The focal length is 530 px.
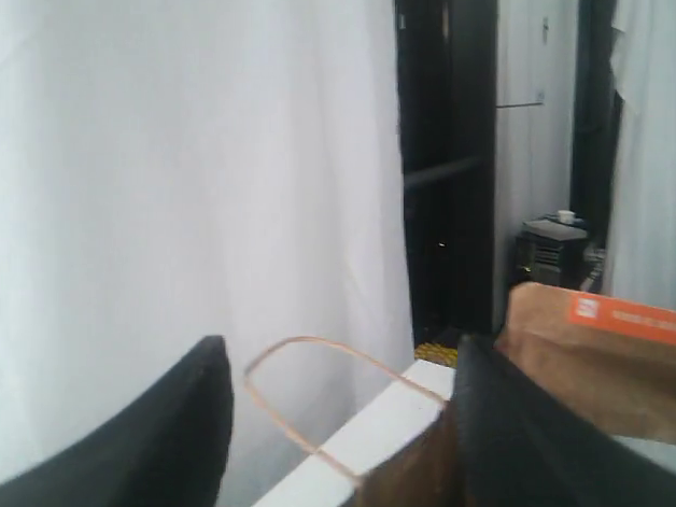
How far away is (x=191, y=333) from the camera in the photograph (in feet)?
1.859

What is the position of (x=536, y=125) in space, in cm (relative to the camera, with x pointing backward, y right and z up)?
(-233.2, 87.5, 56.5)

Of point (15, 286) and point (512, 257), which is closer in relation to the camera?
point (15, 286)

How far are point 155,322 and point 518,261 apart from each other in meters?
1.928

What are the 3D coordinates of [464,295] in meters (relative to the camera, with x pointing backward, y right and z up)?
(-2.176, 0.516, -0.170)

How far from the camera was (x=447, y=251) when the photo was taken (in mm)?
2160

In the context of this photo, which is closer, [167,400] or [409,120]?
[167,400]

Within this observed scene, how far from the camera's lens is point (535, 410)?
0.085 metres

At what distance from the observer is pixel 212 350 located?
10.7cm

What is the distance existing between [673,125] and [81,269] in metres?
2.046

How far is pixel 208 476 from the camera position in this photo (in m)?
0.101

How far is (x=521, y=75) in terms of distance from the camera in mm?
2180

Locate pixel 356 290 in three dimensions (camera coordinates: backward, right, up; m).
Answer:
(-0.805, 0.029, -0.055)

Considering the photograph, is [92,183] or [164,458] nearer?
[164,458]

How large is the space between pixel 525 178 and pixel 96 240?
210.8 centimetres

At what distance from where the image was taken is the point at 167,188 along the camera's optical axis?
524 mm

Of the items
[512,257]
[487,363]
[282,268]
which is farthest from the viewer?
[512,257]

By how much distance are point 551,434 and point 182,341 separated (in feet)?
1.708

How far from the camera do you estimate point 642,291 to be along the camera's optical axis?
2.012 metres

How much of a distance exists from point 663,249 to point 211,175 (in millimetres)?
1902

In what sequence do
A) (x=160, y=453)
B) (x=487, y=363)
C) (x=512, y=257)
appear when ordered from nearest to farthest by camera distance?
(x=160, y=453), (x=487, y=363), (x=512, y=257)

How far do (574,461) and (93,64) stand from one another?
487mm

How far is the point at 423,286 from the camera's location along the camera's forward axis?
2042 millimetres
